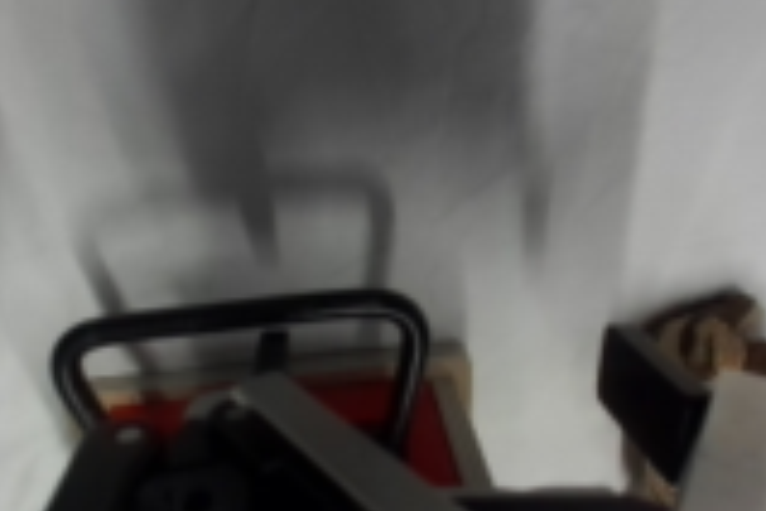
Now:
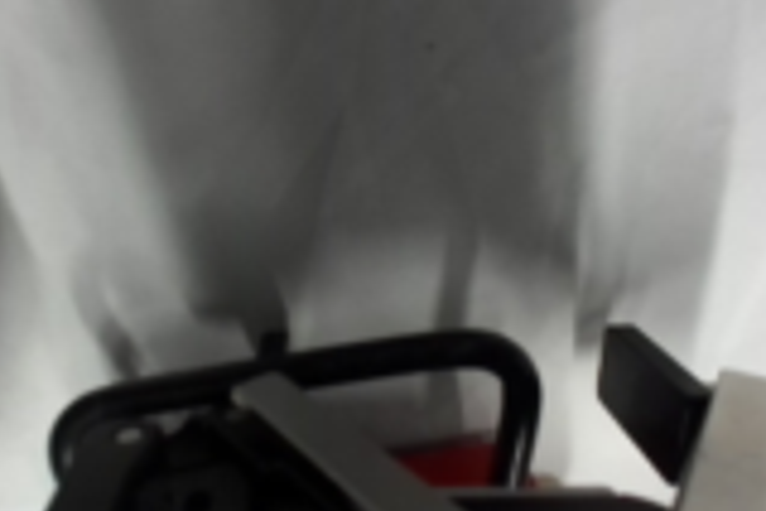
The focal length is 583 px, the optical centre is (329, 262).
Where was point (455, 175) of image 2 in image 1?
[356, 48]
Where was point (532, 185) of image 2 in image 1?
[422, 60]
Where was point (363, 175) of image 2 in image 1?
[278, 44]
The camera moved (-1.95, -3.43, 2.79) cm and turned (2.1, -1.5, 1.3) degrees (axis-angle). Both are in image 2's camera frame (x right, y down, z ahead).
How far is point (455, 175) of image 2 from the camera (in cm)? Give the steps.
Match in image 1: (356, 48)
Lens distortion: small
With the camera's turn undone = (356, 48) rotated by (-2.1, 1.5, -1.3) degrees = (366, 71)
Parallax in y = 71 - 175 = -104 px
Pixels from centre = 71 - 262 = -191 px
Depth = (focal length · move down - pixels from centre · move ahead) / parallax = (583 · (-3.43) - (-191) · 2.79) / (-104) = (-1999.69 - (-532.89)) / (-104) = -1466.8 / (-104) = 14.1 cm
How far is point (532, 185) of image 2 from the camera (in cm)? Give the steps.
Match in image 1: (422, 60)
Lens distortion: small
With the camera's turn undone = (422, 60) rotated by (-2.1, 1.5, -1.3) degrees = (432, 81)
Parallax in y = 81 - 185 = -104 px
Pixels from centre = 81 - 262 = -181 px
Depth = (focal length · move down - pixels from centre · move ahead) / parallax = (583 · (-3.43) - (-181) · 2.79) / (-104) = (-1999.69 - (-504.99)) / (-104) = -1494.7 / (-104) = 14.4 cm
